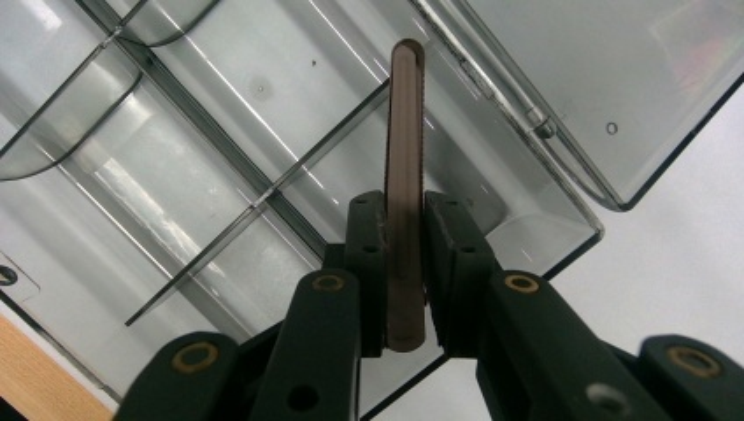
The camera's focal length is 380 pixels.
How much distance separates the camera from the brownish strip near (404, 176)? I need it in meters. 0.090
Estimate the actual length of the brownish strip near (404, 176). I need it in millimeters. 70
